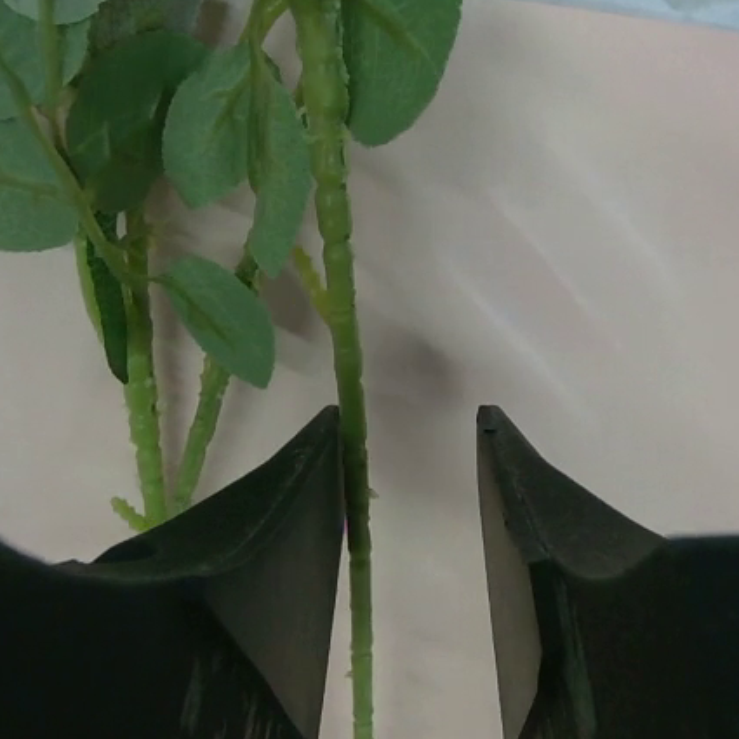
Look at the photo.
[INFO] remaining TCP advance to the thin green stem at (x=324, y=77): 1.6 centimeters.
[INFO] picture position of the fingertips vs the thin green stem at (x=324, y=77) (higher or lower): Lower.
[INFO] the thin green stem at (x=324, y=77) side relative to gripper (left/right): Left.
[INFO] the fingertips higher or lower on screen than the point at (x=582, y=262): Lower.
